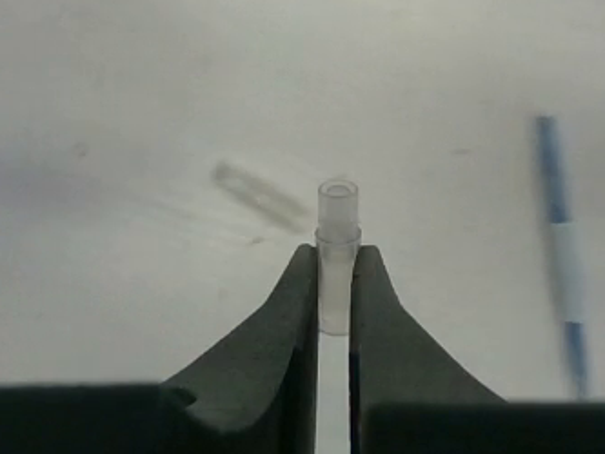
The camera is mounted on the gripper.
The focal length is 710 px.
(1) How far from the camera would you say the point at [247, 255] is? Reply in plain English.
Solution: It's roughly 240 mm from the lens.
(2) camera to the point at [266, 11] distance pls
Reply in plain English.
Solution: It's 216 mm away.
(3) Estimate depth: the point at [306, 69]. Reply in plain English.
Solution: Looks like 225 mm.
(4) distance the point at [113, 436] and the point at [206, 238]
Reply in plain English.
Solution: It's about 200 mm.
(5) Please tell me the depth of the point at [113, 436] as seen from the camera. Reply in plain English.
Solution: The camera is 35 mm from the point at [113, 436].
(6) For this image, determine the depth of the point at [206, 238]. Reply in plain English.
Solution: 234 mm.
